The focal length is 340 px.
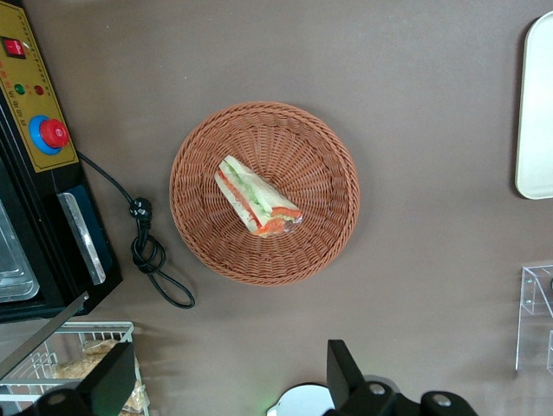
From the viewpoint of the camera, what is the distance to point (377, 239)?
57.7cm

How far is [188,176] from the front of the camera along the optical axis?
0.53m

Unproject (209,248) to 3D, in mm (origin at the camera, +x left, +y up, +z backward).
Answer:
(112, -68, -562)

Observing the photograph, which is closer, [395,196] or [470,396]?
[395,196]

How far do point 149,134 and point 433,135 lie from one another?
1.494 ft

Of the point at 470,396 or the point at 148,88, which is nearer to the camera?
the point at 148,88

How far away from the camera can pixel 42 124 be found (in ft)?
1.59

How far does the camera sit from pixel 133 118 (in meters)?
0.55

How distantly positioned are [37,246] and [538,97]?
74.6 centimetres

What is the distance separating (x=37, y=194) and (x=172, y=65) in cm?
26.8

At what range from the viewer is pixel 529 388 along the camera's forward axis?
0.64 metres

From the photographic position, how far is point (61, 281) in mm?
494

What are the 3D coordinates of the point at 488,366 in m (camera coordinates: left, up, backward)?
(-0.407, -0.305, -0.634)

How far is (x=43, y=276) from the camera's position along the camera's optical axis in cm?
48.1

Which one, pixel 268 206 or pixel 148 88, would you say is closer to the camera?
pixel 268 206

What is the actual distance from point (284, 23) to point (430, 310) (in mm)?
544

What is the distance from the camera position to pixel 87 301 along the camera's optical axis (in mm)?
529
